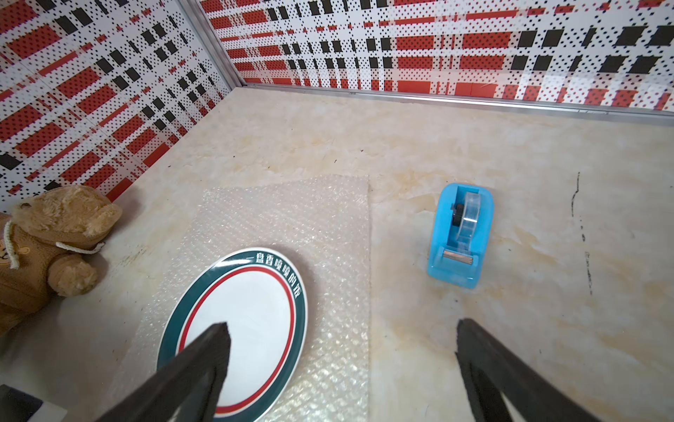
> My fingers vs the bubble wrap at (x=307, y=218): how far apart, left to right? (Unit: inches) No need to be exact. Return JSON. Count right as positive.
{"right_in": -2}
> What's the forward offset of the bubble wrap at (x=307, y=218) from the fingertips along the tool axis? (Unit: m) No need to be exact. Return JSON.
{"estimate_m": 0.25}
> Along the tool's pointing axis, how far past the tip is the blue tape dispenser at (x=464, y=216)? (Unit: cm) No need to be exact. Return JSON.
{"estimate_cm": 15}
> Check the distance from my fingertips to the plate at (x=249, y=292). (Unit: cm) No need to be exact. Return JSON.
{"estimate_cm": 25}
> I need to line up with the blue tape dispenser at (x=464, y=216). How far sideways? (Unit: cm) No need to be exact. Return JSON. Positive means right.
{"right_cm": 13}
